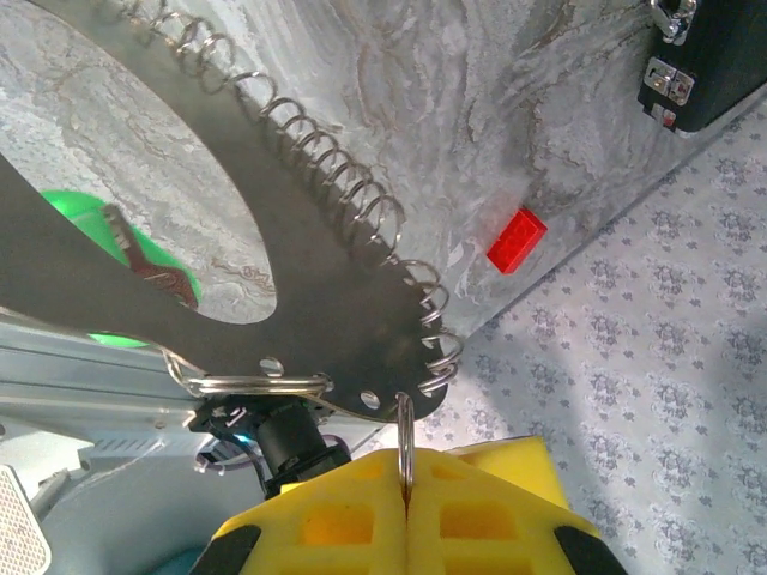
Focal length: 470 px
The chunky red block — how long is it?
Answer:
~6.5 cm
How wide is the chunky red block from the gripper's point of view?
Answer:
~3.5 cm
